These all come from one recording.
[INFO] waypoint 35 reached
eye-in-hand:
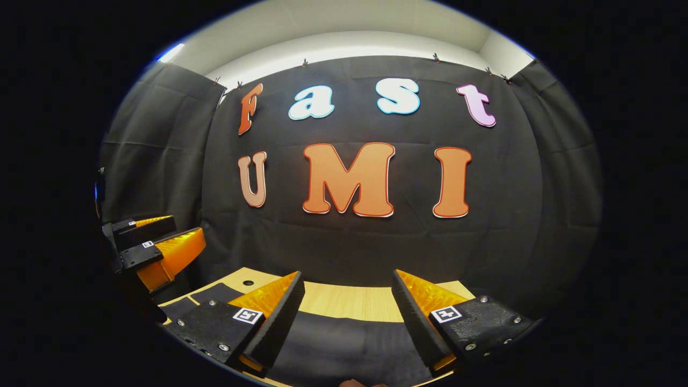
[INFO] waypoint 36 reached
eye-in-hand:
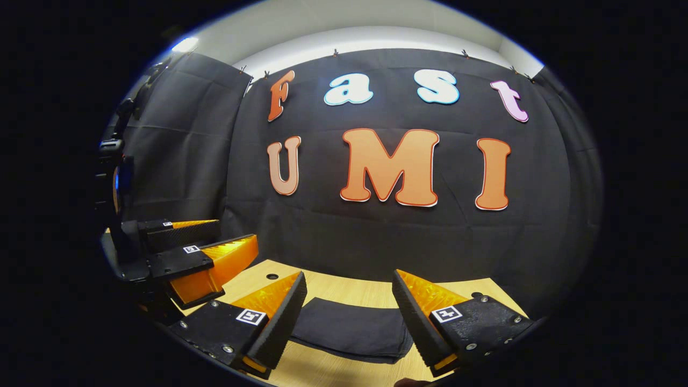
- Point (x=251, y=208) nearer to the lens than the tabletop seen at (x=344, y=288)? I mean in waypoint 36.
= no
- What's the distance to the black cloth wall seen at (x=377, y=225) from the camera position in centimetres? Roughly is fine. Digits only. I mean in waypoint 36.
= 66
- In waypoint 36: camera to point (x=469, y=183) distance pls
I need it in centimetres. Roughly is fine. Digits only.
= 51
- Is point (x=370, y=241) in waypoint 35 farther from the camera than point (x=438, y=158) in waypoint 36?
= yes
